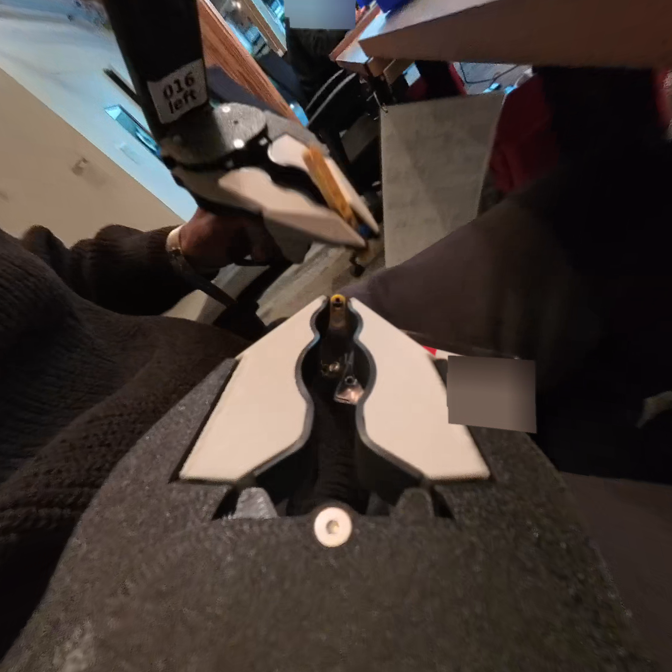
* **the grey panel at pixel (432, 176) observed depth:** 853 millimeters
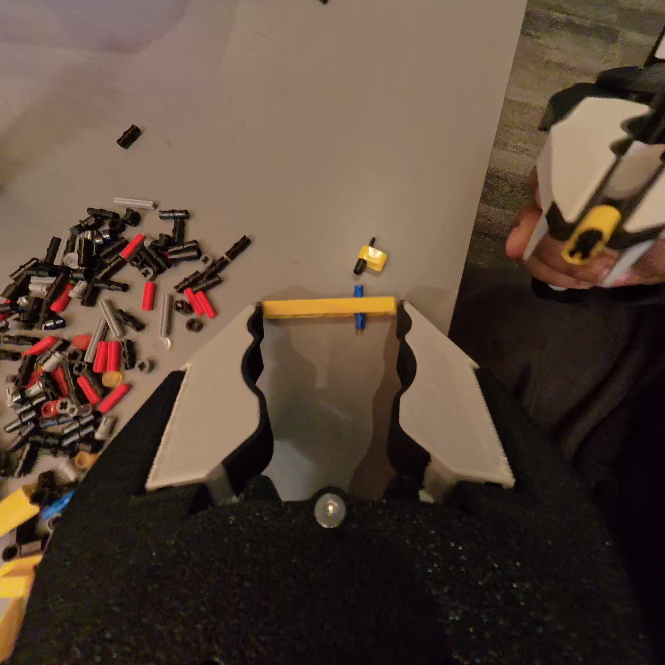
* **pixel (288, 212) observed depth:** 167 millimeters
